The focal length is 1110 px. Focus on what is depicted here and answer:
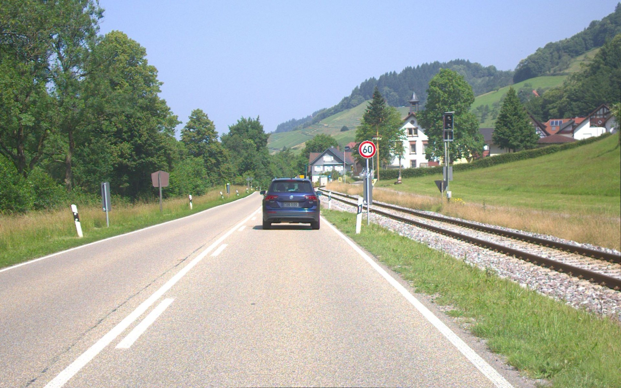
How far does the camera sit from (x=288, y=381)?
8653mm

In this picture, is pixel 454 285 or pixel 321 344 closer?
pixel 321 344

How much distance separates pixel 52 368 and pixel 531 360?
13.2ft

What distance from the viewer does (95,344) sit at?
10.6 meters

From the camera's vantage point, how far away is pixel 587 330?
1144 centimetres

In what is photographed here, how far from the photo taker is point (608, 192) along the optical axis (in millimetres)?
67294

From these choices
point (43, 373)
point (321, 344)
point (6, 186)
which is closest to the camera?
point (43, 373)

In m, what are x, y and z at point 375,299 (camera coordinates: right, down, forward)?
(0.90, 1.46, 14.84)

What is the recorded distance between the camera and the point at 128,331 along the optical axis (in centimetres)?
1144

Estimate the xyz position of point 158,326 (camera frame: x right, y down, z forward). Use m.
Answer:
(-1.61, 1.45, 11.89)

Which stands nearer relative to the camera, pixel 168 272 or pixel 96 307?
pixel 96 307

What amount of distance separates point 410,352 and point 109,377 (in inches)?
116

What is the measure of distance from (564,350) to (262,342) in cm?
285

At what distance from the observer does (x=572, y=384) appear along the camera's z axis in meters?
8.35

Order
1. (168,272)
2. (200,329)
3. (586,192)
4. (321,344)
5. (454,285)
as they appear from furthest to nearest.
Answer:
(586,192) → (168,272) → (454,285) → (200,329) → (321,344)

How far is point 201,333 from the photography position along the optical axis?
1130 centimetres

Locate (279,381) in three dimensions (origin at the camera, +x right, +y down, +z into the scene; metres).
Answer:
(-0.23, 1.47, 8.57)

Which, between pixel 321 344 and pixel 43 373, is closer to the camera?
pixel 43 373

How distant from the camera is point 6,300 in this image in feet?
49.4

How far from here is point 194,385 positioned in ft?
27.7

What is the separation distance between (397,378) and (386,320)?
12.3 ft

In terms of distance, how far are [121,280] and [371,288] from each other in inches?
162

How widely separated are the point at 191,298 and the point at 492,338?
528cm
